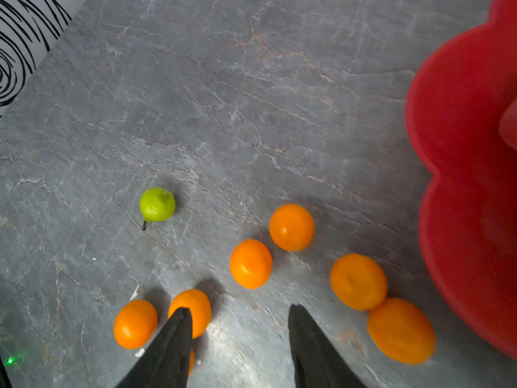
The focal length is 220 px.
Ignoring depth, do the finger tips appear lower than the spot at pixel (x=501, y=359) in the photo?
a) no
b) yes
a) no
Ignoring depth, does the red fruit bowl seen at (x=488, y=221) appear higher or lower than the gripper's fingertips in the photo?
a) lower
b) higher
b) higher
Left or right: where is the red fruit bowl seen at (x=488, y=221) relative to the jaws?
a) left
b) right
b) right
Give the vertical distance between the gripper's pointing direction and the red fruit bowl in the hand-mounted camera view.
0.9 cm up.
